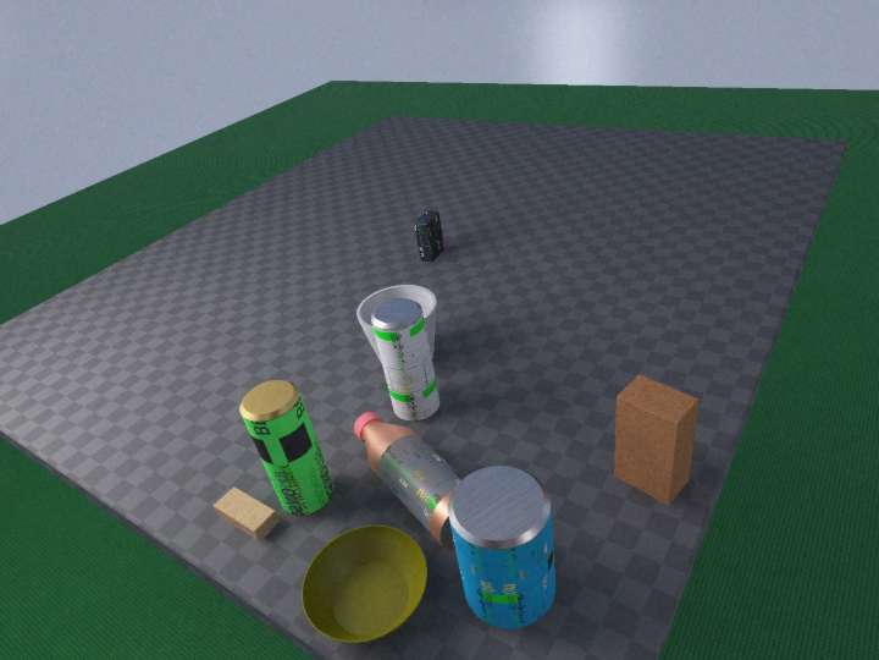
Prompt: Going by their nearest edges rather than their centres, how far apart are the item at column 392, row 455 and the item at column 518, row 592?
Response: roughly 2.0 cm

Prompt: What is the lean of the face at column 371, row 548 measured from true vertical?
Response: roughly 40°

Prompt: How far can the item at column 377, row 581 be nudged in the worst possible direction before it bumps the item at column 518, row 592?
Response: roughly 2.7 cm

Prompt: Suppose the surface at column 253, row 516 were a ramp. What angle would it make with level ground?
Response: roughly 0°

